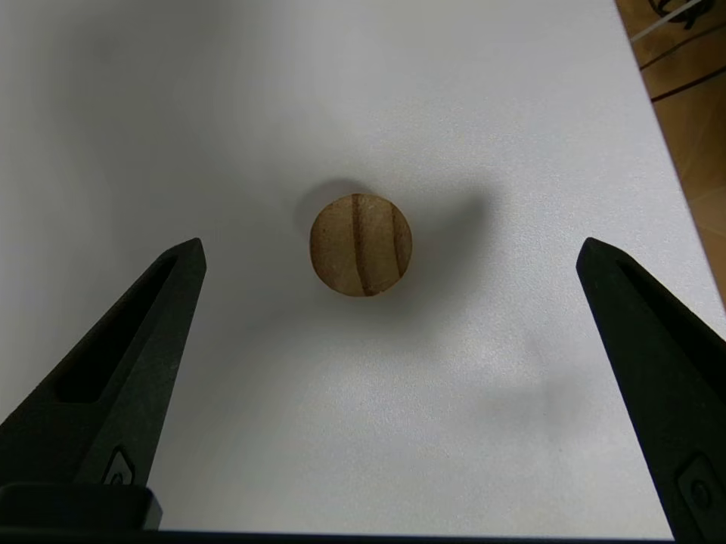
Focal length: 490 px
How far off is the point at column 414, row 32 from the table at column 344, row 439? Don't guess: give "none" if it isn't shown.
I get 14.7 cm.
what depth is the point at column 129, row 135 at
Maybe 16.9 cm.
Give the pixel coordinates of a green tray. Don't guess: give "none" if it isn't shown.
none
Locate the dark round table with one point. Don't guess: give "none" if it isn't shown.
none
